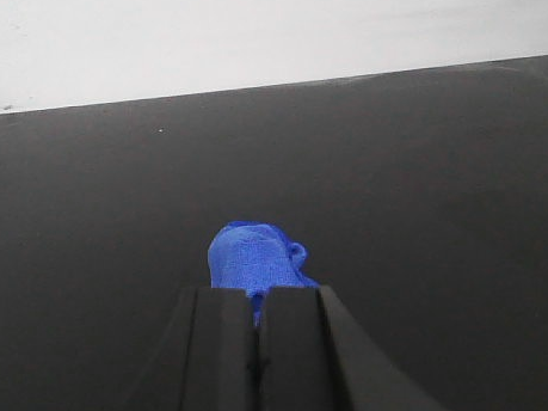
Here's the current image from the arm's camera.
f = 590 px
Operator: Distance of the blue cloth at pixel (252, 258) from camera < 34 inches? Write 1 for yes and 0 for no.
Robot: 1
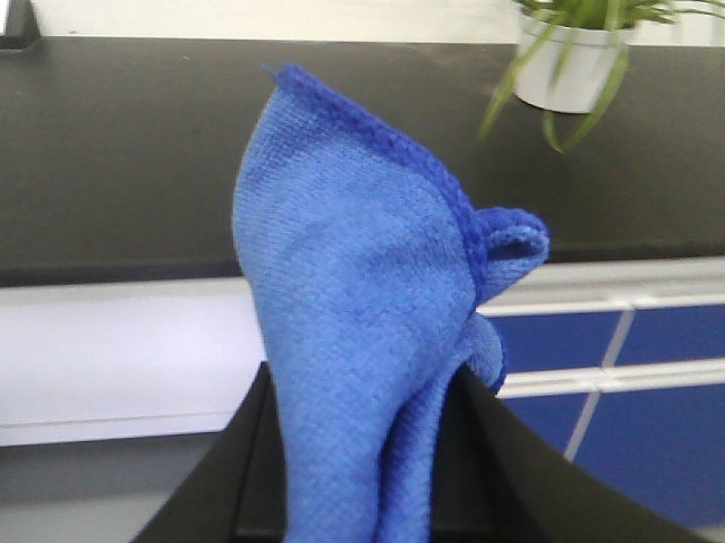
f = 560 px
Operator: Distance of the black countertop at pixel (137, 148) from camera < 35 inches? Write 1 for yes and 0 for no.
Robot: 1
